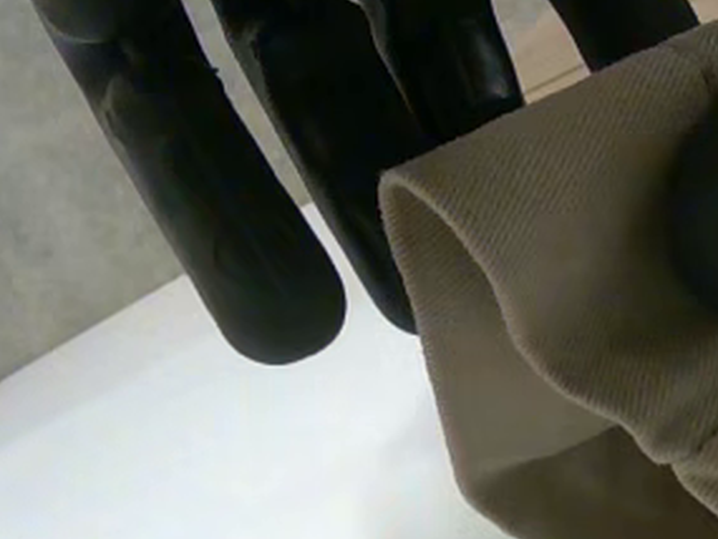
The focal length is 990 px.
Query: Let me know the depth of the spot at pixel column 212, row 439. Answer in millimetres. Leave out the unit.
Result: 406
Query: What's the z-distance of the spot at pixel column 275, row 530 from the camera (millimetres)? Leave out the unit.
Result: 313
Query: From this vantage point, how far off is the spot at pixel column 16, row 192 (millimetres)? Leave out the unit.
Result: 678
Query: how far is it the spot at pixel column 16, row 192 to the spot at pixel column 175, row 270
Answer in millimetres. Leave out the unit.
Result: 106
